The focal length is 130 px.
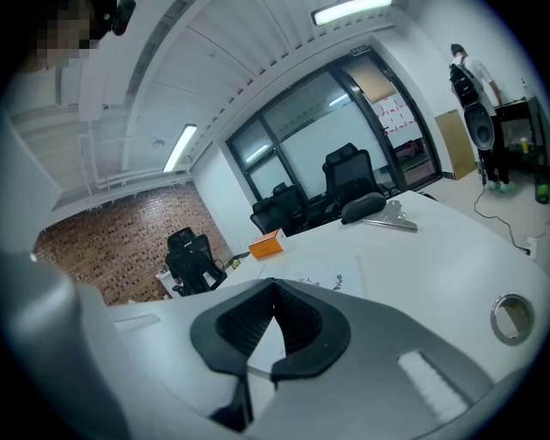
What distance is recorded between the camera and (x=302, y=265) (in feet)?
1.144

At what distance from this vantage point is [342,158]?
122.4cm

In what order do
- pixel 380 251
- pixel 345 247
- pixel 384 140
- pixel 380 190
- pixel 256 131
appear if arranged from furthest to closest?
pixel 256 131 > pixel 384 140 > pixel 380 190 > pixel 345 247 > pixel 380 251

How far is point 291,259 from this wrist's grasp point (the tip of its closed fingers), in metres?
0.334

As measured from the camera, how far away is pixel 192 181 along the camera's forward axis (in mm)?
3002

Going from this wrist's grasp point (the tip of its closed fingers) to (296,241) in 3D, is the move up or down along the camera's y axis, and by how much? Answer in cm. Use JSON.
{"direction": "down", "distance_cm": 6.1}

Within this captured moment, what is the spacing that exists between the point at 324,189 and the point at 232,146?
216.4cm

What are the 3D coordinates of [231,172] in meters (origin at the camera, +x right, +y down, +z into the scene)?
(-0.899, -0.852, 2.456)

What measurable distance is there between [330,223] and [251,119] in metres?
2.689

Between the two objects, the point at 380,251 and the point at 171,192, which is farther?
the point at 171,192

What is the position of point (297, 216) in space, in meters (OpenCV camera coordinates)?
(0.308, 0.021, 1.844)

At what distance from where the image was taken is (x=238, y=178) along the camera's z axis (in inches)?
99.27

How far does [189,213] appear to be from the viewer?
8.788ft

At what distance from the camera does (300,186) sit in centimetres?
233.2

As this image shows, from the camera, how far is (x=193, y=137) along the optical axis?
7.147 feet

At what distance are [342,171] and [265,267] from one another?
129.8 cm

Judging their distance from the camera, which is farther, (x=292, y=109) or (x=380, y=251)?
(x=292, y=109)

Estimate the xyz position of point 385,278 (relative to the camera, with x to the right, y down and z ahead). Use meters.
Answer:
(0.188, 0.111, 0.170)

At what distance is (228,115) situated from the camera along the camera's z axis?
1.974 m

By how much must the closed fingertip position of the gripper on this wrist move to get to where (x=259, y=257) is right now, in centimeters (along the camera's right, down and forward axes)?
(-7.1, 13.9, 45.5)

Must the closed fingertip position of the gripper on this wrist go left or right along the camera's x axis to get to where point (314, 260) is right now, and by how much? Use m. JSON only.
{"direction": "right", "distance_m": 0.115}

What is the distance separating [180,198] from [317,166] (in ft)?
9.934

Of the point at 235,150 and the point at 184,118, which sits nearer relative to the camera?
the point at 184,118

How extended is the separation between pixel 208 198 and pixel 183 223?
84.1 centimetres

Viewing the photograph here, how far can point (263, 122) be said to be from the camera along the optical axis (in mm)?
2186

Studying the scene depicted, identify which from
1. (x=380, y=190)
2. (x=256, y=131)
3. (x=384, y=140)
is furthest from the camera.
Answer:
(x=256, y=131)

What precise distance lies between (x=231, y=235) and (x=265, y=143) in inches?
86.07
